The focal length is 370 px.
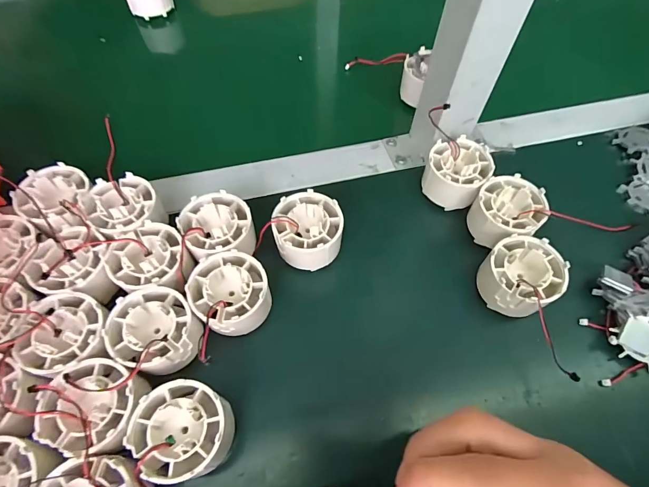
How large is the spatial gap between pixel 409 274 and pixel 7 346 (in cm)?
27.7

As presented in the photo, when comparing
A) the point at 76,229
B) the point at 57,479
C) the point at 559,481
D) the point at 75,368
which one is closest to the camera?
the point at 559,481

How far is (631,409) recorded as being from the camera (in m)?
0.23

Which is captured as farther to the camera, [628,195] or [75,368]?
[628,195]

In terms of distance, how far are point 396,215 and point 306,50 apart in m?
0.53

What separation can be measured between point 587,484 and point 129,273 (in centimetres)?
27.6

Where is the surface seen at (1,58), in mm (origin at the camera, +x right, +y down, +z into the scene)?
(-689, -392, 829)

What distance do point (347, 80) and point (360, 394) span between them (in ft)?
2.19

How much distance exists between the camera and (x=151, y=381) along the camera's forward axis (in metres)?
0.23

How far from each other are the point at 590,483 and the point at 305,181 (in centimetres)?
28.1

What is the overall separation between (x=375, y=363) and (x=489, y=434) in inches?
5.16

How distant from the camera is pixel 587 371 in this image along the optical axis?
247 mm

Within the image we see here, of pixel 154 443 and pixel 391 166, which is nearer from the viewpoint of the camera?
pixel 154 443

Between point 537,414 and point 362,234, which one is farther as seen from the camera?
point 362,234

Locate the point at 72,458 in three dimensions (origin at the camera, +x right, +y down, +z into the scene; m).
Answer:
(-0.133, 0.114, 0.189)

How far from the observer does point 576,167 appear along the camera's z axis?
354 millimetres

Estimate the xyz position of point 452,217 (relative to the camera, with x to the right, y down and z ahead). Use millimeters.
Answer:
(110, -21, 313)

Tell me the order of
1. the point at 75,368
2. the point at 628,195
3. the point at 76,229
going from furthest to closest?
1. the point at 628,195
2. the point at 76,229
3. the point at 75,368

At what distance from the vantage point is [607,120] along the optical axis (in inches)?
15.31

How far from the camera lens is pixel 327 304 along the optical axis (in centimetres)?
28.7

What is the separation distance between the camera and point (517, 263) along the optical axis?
0.867 feet

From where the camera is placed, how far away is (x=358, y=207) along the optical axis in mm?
328

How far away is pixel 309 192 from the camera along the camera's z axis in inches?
11.06
